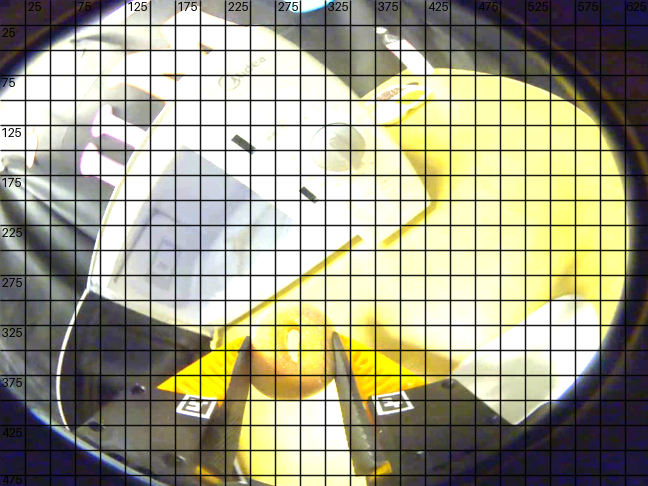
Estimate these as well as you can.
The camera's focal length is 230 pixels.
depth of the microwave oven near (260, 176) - 193mm
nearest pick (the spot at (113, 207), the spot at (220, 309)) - the spot at (113, 207)
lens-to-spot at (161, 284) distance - 279mm
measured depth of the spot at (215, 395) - 68mm
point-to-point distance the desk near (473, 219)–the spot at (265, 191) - 208mm
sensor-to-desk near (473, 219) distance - 191mm
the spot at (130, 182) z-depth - 146mm
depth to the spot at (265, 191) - 207mm
